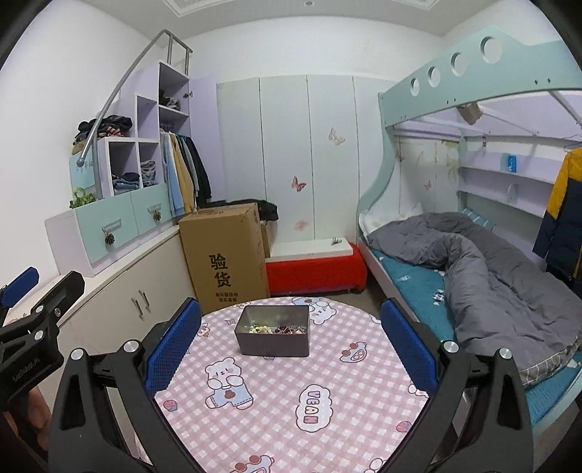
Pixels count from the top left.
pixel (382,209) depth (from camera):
1.85 m
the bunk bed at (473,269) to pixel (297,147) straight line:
1.52 m
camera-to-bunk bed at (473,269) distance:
0.73 m
